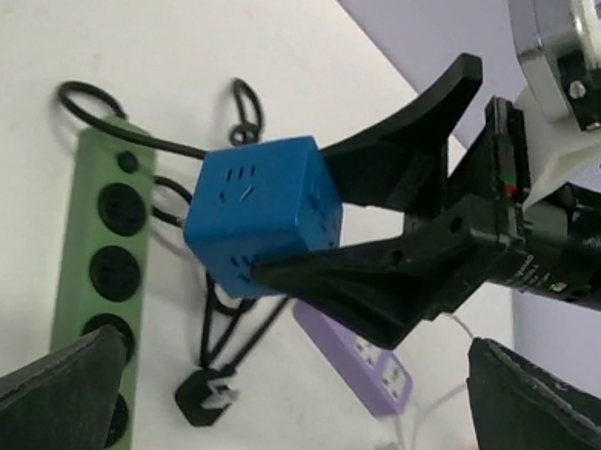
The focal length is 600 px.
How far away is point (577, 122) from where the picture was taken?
0.728 feet

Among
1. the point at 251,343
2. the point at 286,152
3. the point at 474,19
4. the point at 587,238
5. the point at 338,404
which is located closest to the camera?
the point at 587,238

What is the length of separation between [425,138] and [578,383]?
0.754 m

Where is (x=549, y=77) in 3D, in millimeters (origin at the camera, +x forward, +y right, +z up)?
(213, 88, 52)

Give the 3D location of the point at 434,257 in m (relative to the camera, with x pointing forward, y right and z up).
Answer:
(0.239, 0.053, -0.013)

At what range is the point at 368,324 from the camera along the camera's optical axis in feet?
0.962

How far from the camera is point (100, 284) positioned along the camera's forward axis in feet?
1.225

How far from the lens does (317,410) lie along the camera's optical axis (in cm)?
53.2

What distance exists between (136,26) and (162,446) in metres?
0.326

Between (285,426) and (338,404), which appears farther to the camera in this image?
(338,404)

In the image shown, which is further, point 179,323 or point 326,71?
point 326,71

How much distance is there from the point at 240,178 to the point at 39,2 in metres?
0.245

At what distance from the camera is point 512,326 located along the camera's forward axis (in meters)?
0.927

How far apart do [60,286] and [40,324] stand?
0.027m

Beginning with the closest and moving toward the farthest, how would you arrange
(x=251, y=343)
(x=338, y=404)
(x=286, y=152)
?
(x=286, y=152), (x=251, y=343), (x=338, y=404)

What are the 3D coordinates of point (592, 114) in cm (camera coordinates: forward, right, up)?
(21.5, 10.4, 3.9)

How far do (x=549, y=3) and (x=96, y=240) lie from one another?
286mm

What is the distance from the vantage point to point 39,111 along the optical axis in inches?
16.15

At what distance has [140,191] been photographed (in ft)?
1.377

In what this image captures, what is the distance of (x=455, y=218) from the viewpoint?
234mm

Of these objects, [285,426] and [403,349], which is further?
[403,349]

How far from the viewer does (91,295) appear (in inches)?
14.48

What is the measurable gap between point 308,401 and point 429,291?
30.0cm
